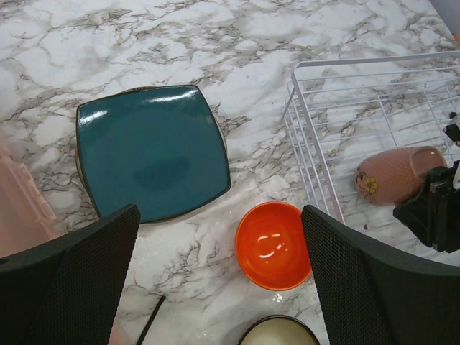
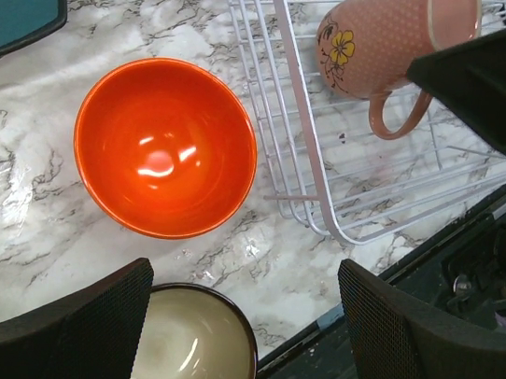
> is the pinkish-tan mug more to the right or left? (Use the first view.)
Right
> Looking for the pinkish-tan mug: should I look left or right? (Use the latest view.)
Right
